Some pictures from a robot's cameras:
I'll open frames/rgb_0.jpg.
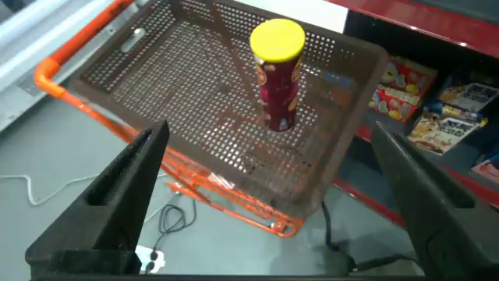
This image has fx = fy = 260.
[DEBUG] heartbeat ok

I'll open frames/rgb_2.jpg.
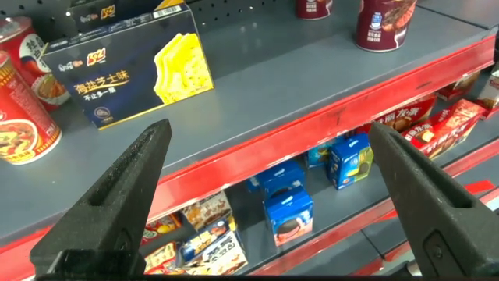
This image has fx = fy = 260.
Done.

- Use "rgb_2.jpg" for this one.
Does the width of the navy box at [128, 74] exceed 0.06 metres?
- Yes.
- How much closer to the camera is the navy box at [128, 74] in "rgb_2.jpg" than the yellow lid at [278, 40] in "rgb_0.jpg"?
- 0.053 metres.
